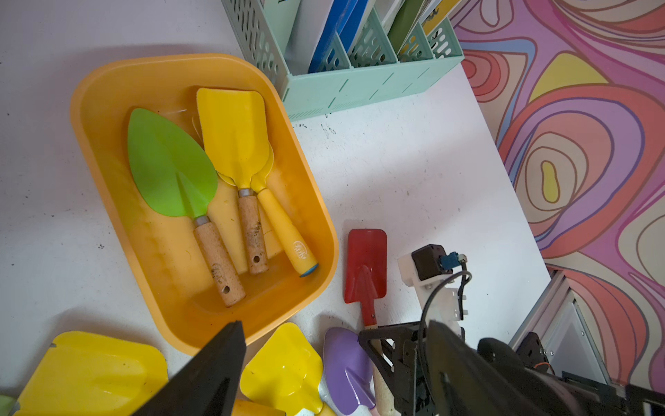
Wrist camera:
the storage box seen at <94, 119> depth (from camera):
193 mm
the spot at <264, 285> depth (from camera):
263 mm
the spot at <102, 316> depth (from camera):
206 mm
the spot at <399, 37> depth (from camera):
335 mm
